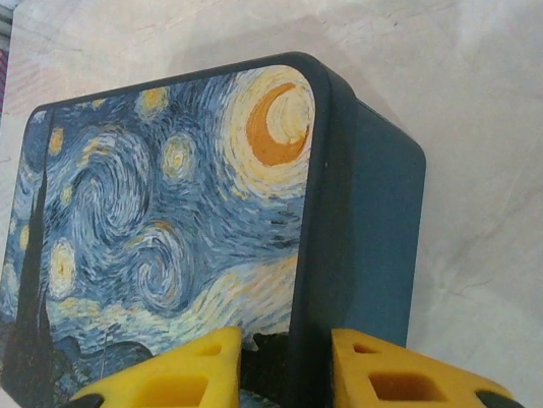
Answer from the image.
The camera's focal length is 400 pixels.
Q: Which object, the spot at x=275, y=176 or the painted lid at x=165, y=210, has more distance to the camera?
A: painted lid at x=165, y=210
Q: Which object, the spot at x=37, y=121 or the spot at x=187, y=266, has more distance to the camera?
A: spot at x=37, y=121
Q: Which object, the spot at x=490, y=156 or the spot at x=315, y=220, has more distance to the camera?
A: spot at x=490, y=156
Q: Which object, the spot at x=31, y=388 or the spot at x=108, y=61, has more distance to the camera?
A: spot at x=108, y=61
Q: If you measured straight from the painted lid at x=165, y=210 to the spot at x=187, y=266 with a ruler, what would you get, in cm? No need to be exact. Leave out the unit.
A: 2
